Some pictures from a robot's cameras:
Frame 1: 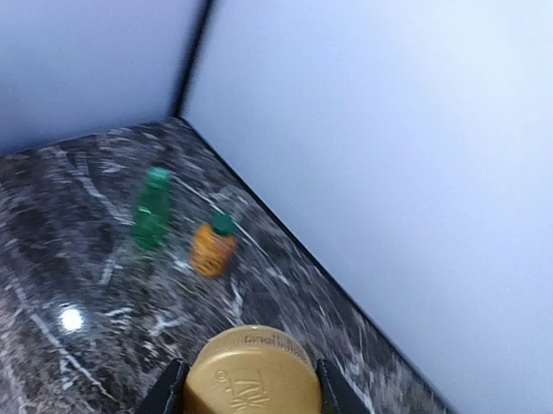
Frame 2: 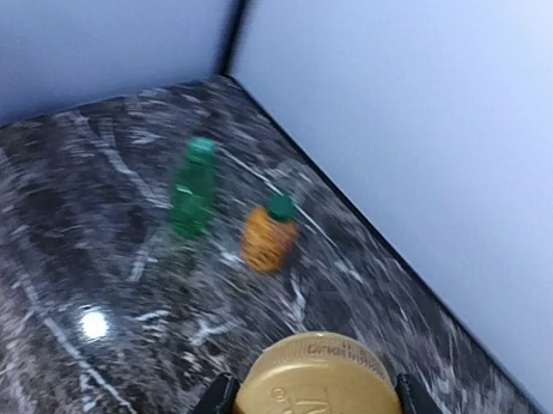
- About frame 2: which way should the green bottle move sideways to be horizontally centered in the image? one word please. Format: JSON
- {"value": "right"}
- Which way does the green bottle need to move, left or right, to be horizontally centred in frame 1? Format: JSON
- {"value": "right"}
